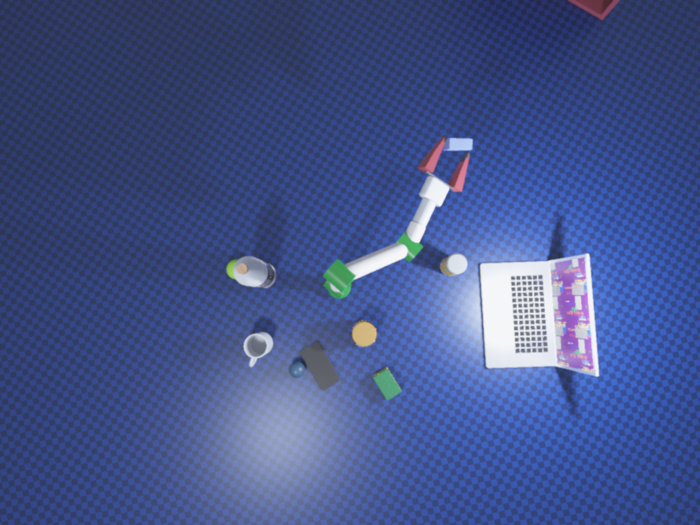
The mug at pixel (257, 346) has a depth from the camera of 1.5 meters.
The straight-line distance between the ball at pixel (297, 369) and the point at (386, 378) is 0.3 meters.
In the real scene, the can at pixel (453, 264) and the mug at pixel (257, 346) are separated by 0.7 meters, point to point.
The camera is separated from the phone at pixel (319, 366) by 1.5 meters.
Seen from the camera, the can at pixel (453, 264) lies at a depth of 1.5 meters.
